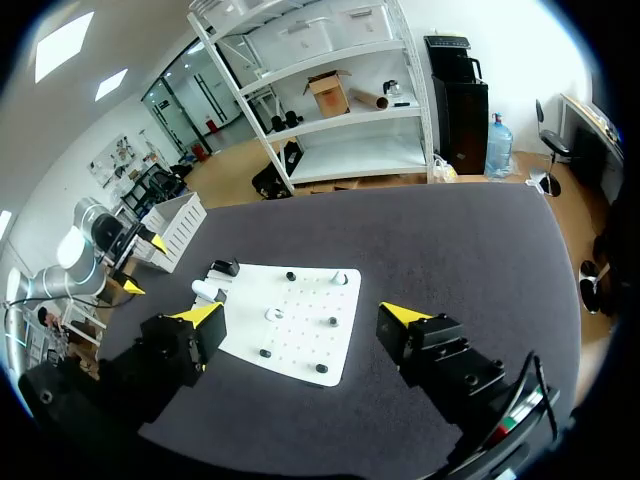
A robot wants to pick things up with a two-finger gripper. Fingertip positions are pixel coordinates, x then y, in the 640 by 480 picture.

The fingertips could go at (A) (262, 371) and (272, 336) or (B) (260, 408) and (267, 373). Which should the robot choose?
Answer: A

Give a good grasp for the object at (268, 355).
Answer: [[264, 364], [269, 343]]

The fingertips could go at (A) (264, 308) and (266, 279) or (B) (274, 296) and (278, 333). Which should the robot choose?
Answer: B

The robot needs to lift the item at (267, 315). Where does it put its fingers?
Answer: [[273, 298], [275, 331]]

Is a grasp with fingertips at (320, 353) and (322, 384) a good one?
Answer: Yes

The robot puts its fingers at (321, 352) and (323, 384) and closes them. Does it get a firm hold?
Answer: Yes

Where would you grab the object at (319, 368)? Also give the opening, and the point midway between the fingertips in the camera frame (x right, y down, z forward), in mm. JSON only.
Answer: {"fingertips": [[322, 381], [323, 355]], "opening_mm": 33, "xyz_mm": [18, 159, 212]}

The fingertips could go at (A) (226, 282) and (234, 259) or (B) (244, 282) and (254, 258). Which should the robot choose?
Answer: A

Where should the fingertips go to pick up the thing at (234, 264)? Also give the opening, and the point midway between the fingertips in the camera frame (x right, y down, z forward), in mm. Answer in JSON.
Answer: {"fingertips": [[222, 285], [235, 256]], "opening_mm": 63, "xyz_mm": [-146, 69, 370]}

